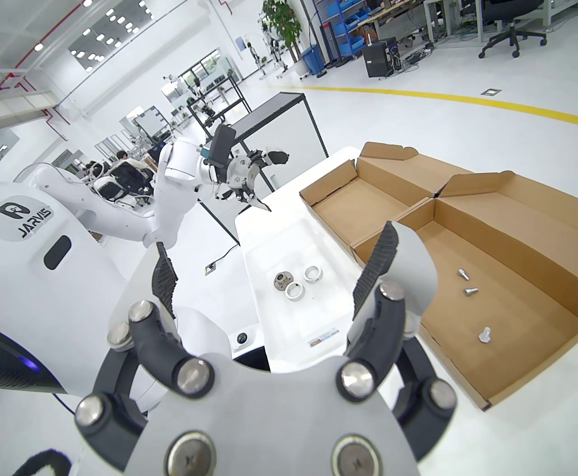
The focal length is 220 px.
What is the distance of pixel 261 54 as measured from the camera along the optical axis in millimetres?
4386

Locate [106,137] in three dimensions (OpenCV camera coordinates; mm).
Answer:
(-3992, -2219, 4916)

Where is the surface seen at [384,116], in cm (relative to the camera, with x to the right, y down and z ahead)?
(124.4, -134.9, 242.5)

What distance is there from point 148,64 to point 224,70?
1.593 m

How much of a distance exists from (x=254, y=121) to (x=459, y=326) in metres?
1.001

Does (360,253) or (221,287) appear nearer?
(360,253)

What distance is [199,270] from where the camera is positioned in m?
2.235

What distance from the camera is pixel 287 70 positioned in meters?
4.511

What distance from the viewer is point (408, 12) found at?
3.025 meters

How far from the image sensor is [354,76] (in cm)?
387.7

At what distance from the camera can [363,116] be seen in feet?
8.786

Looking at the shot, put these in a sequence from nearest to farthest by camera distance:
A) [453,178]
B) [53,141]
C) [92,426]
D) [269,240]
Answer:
[92,426], [453,178], [269,240], [53,141]

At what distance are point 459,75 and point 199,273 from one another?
142.52 inches

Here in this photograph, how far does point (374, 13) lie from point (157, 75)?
4347 mm

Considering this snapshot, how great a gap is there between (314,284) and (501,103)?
2438mm

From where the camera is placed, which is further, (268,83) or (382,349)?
(268,83)

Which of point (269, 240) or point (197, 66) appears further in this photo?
point (197, 66)

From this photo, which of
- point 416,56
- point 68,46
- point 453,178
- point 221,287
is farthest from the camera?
point 68,46

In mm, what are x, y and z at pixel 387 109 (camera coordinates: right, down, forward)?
(1322, -1473, 2492)

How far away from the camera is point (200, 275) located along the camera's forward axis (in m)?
2.169

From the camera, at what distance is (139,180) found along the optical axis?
369.5cm

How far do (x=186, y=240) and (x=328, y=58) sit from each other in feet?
15.000

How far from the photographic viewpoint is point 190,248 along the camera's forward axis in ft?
8.693
